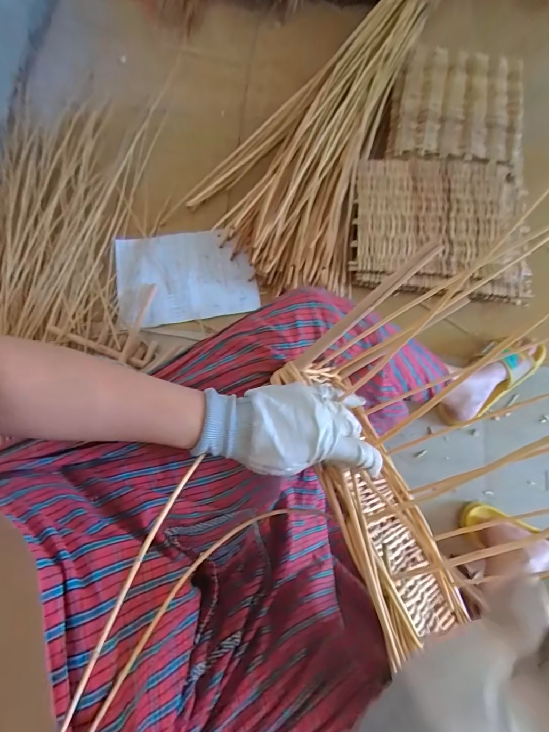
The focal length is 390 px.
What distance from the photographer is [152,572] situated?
35.7 centimetres

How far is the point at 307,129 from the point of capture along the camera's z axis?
2.937 feet

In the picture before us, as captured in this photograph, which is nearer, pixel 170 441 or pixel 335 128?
pixel 170 441

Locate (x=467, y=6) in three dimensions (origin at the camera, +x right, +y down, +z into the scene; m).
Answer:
(0.491, -0.914, 0.986)

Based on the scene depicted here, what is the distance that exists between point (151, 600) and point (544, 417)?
0.79 meters

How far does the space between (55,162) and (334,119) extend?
0.68 meters

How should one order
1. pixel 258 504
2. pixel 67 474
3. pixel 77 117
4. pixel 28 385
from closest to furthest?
pixel 28 385, pixel 67 474, pixel 258 504, pixel 77 117

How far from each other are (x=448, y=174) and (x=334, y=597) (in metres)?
0.85

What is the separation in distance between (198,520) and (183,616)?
0.09 metres

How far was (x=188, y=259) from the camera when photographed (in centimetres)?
90.7

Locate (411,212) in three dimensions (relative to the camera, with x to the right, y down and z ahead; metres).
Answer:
(0.290, -0.324, 0.820)

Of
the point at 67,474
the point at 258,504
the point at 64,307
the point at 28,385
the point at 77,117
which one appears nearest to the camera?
the point at 28,385

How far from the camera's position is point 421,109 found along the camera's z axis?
88.0 cm

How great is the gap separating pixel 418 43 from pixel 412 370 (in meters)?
0.86

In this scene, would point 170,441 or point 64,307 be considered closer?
point 170,441

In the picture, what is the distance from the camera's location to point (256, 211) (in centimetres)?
84.1

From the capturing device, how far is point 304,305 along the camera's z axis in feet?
1.56

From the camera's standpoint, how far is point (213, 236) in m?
0.88

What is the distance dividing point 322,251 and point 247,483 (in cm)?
54.2

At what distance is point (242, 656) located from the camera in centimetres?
40.2

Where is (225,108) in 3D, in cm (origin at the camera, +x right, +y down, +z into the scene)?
(-12.8, -66.9, 100.9)

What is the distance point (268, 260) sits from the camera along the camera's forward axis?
2.667 ft

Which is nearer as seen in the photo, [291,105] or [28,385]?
[28,385]
